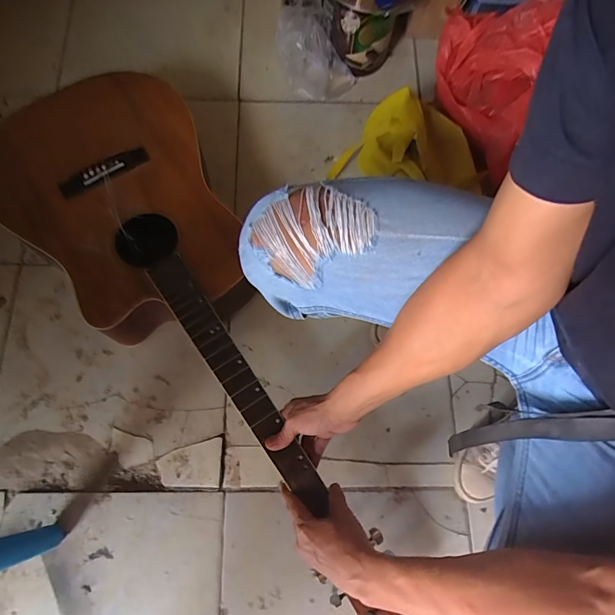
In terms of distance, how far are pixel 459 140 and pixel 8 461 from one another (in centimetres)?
95.3

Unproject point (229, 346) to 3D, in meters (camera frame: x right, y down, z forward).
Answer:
(-0.118, 0.063, 0.583)

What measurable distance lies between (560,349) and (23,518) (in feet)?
2.591

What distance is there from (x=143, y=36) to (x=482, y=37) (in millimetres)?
832

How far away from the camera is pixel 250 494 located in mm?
613

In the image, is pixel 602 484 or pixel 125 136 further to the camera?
pixel 125 136

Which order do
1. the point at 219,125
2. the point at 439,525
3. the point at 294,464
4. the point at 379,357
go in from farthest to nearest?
the point at 219,125, the point at 439,525, the point at 294,464, the point at 379,357

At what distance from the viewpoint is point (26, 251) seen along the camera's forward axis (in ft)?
2.416

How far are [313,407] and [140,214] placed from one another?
0.430 m

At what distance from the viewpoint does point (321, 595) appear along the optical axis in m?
0.561

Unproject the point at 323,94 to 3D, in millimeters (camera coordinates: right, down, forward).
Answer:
(33, -451, 910)

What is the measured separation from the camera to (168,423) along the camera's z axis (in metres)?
0.647

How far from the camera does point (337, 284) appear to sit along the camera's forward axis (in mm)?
401

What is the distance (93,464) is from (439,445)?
0.586m

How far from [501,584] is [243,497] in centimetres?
42.3

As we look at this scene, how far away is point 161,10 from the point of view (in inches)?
40.94

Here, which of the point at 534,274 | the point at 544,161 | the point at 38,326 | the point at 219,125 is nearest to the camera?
the point at 544,161

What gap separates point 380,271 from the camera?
395 mm

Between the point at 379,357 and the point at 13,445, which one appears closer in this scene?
the point at 379,357

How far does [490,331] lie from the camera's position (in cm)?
35.1

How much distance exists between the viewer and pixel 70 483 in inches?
23.80

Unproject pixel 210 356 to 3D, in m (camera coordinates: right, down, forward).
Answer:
(-0.145, 0.077, 0.578)

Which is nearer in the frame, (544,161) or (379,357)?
(544,161)
